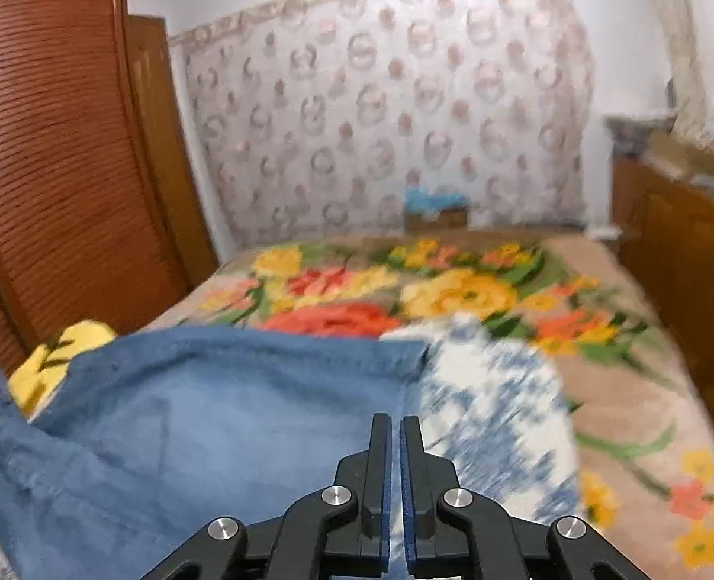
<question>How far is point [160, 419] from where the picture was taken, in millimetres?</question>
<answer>Looks like 281 millimetres.</answer>
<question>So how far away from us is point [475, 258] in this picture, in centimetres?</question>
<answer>Around 113.1 centimetres.</answer>
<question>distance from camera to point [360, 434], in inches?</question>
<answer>I'd say 10.1 inches.</answer>
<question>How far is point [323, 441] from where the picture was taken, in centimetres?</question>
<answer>Roughly 26.0 centimetres from the viewpoint.</answer>
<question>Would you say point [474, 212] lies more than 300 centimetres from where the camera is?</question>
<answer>No.</answer>
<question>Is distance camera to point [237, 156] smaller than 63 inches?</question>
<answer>No.</answer>
